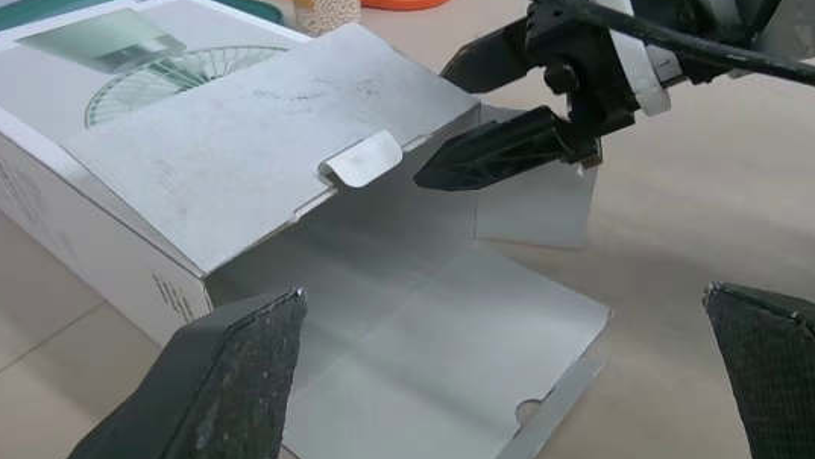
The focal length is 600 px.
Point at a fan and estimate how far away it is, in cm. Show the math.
Position in the image: (152, 82)
Edges: (89, 107), (250, 45)
Apparent size = √((250 − 89)² + (107 − 45)²) = 173 px
Actual size ≈ 8.3 cm
Depth = focal length × actual size / apparent size = 600 × 8.3 / 173 = 28.8 cm
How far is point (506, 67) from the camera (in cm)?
30.3
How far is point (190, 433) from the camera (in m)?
0.06
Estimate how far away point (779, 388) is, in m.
0.08
